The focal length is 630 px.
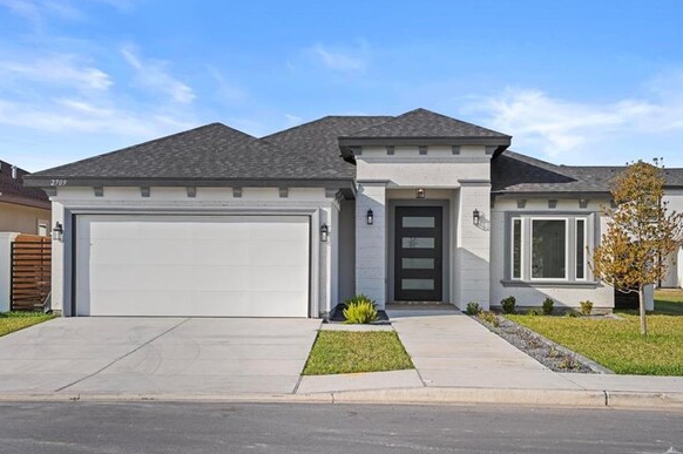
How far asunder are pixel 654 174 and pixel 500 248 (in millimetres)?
5174

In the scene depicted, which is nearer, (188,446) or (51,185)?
(188,446)

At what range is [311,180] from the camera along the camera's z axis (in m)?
14.5

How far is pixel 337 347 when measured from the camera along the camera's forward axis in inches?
427

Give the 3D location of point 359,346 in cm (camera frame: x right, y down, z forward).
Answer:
(32, 209, 1095)

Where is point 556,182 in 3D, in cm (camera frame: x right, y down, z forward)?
(589, -122, 1723)

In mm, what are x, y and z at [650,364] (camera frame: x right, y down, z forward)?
(4636, 2058, 9474)

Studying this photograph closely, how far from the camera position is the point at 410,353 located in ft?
33.9

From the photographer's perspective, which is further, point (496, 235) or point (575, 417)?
point (496, 235)

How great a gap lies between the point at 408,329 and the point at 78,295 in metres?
7.77

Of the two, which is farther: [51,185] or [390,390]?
[51,185]

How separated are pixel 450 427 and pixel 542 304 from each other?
10969mm

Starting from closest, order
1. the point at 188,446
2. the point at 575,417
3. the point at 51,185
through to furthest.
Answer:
the point at 188,446
the point at 575,417
the point at 51,185

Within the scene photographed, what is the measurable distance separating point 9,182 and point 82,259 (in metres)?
8.48

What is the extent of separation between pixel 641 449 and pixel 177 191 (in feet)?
37.5

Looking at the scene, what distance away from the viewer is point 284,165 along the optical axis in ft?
49.9

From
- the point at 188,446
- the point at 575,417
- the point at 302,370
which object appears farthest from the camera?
the point at 302,370

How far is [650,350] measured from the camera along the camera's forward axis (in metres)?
10.8

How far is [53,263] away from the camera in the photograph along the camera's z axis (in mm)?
14603

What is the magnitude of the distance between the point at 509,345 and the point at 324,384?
447cm

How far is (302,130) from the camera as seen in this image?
20.9 m

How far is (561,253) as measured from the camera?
16846mm

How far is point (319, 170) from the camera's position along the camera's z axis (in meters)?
15.1
